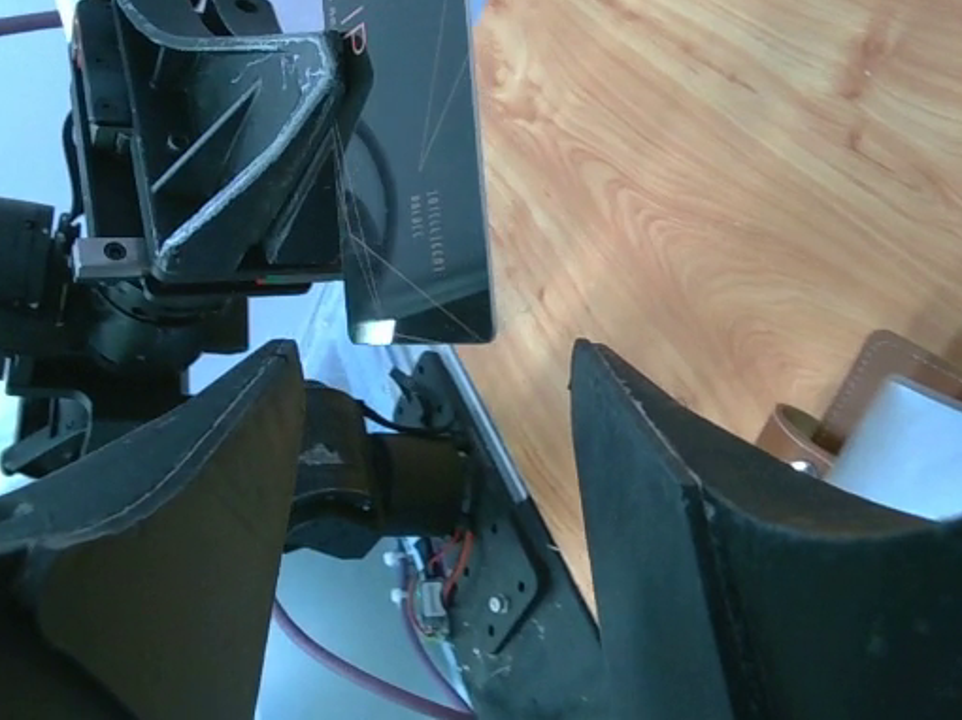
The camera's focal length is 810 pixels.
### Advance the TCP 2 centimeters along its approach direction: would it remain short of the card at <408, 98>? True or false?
True.

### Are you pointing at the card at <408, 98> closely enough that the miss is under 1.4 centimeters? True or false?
False.

